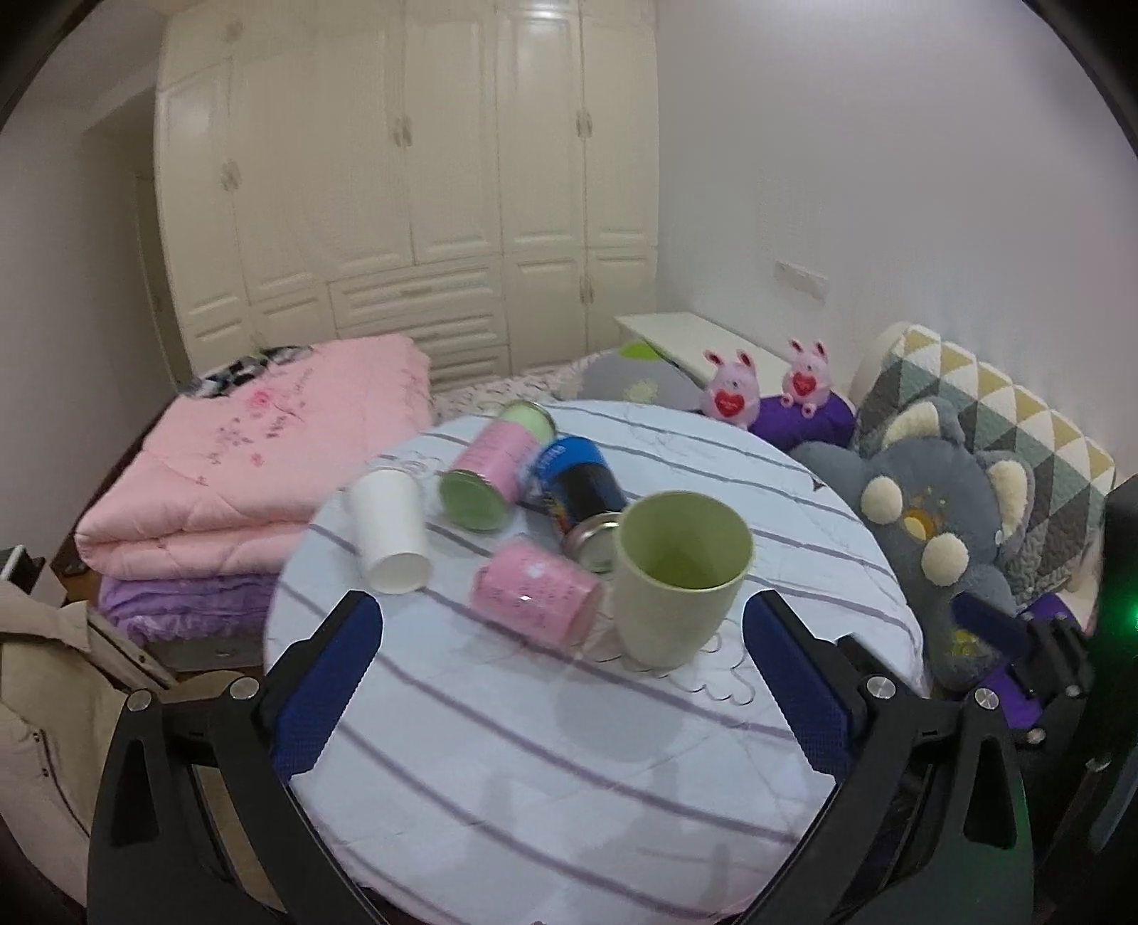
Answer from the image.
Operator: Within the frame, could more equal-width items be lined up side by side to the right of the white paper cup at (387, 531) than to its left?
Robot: Yes.
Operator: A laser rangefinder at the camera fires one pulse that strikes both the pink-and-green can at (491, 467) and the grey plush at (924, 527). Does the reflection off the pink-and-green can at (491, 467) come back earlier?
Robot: Yes.
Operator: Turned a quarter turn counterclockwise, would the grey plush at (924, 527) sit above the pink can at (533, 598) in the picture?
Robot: Yes.
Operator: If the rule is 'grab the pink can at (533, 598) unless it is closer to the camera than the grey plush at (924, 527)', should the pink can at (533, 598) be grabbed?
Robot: No.
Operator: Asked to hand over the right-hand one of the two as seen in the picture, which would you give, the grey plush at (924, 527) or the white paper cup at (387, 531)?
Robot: The grey plush.
